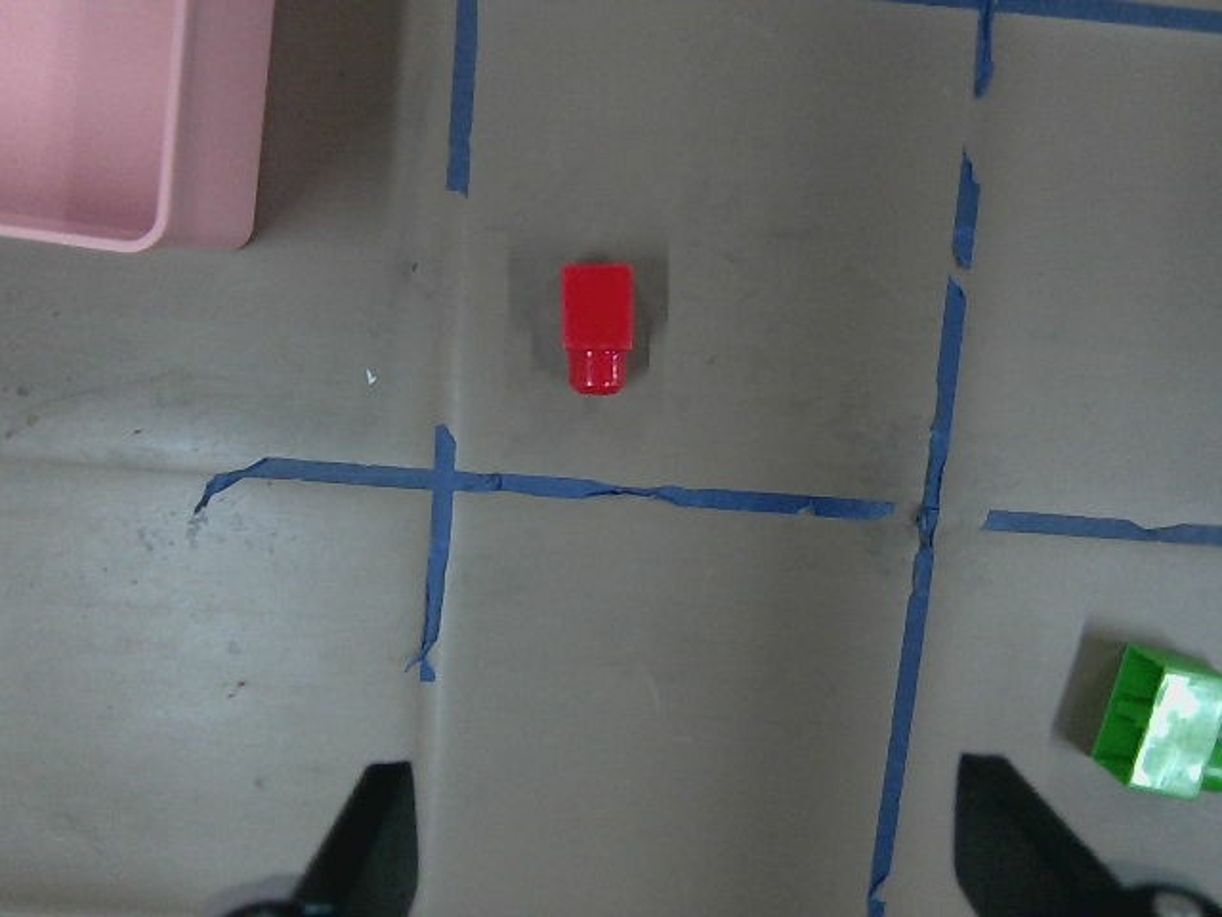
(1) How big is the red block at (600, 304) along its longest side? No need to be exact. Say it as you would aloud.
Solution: six centimetres
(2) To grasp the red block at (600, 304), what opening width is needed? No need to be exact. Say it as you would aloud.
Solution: three centimetres
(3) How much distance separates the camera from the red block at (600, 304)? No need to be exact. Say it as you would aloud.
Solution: thirty-nine centimetres
